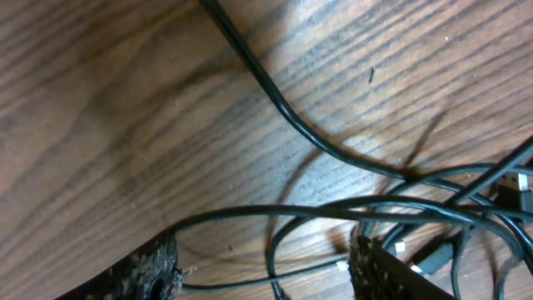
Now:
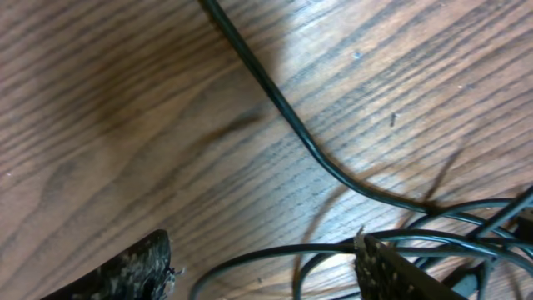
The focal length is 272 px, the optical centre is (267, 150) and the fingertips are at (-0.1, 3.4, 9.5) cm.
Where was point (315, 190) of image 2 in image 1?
[286, 153]
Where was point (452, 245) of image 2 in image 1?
[430, 212]
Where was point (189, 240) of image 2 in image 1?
[153, 206]
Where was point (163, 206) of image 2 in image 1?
[121, 168]
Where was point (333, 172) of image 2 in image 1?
[306, 133]
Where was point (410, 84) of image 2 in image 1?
[392, 33]
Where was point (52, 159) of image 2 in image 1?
out of view
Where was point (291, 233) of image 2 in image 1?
[263, 199]
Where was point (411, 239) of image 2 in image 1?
[390, 206]
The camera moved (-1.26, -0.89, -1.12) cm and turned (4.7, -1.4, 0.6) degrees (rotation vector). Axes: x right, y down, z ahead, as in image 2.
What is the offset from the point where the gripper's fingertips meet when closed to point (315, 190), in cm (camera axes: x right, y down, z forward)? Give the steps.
Match in image 1: (286, 153)
Lens distortion: small
With the camera's turn undone = (286, 153) rotated by (-4.7, 1.4, -0.6) degrees = (293, 175)
Parallax in x = 293 − 315 = -22 px
Pixels from centre = 293 − 267 = 26 px
Depth = (focal length × move right − pixels from centre × move ahead) ÷ parallax = (272 × (-1.26) − 26 × (-1.12)) ÷ (-22) = (-342.72 − (-29.12)) ÷ (-22) = -313.6 ÷ (-22) = 14.3 cm
Right of the camera = (x − centre x) × depth ÷ focal length = (315 − 267) × 14.3 ÷ 272 = 2.5 cm
Down from the camera = (y − centre y) × depth ÷ focal length = (190 − 150) × 14.3 ÷ 272 = 2.1 cm
From the fingertips = (right, down, depth) − fingertips = (2.5, 2.1, 14.3) − (-0.1, 3.4, 9.5) = (2.6, -1.3, 4.8) cm
Is that point where the fingertips would close? no
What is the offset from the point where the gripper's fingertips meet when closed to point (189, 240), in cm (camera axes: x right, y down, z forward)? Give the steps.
Match in image 1: (153, 206)
Lens distortion: small
With the camera's turn undone = (153, 206) rotated by (-4.7, 1.4, -0.6) degrees = (159, 230)
Parallax in x = 159 − 189 = -30 px
Pixels from centre = 159 − 267 = -108 px
Depth = (focal length × move right − pixels from centre × move ahead) ÷ parallax = (272 × (-1.26) − (-108) × (-1.12)) ÷ (-30) = (-342.72 − 120.96) ÷ (-30) = -463.68 ÷ (-30) = 15.5 cm
Right of the camera = (x − centre x) × depth ÷ focal length = (189 − 267) × 15.5 ÷ 272 = -4.4 cm
Down from the camera = (y − centre y) × depth ÷ focal length = (240 − 150) × 15.5 ÷ 272 = 5.1 cm
From the fingertips = (right, down, depth) − fingertips = (-4.4, 5.1, 15.5) − (-0.1, 3.4, 9.5) = (-4.3, 1.7, 6.0) cm
Is that point where the fingertips would close? no
